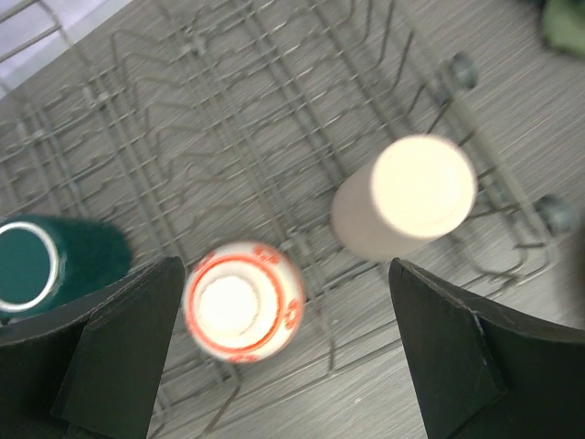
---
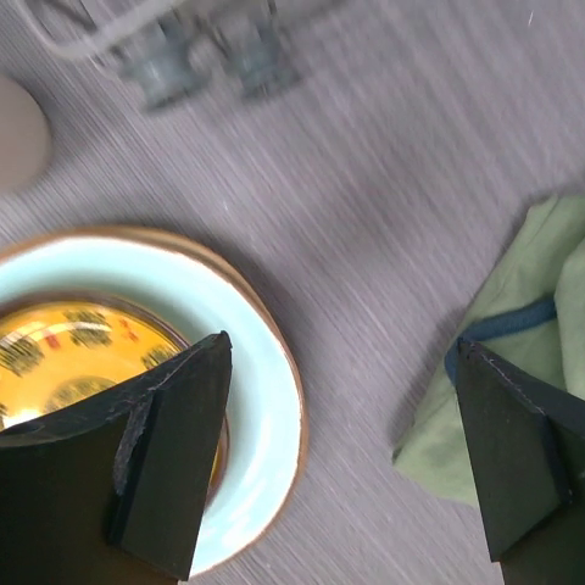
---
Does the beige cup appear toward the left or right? left
